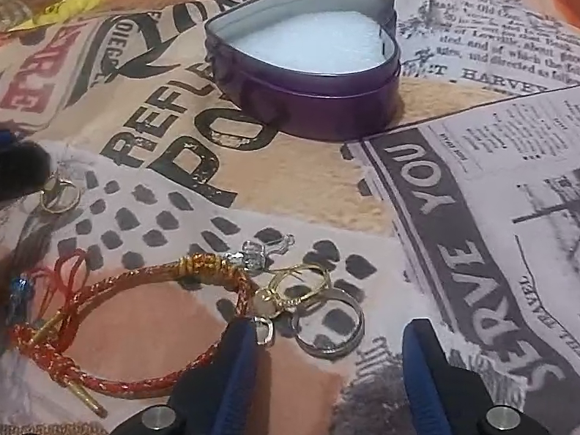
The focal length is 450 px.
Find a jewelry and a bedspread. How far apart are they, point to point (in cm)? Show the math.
Jewelry: pixel (332, 294), depth ≈ 14.4 cm
Bedspread: pixel (559, 198), depth ≈ 16.3 cm
Gap across the image ≈ 9.7 cm
Depth gap = 16.3 − 14.4 = 1.9 cm
Straight-line distance = √(gap across the image² + depth gap²) = √(9.7² + 1.9²) = 9.9 cm
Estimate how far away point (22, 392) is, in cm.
10.4
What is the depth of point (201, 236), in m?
0.16
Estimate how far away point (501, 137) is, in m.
0.19
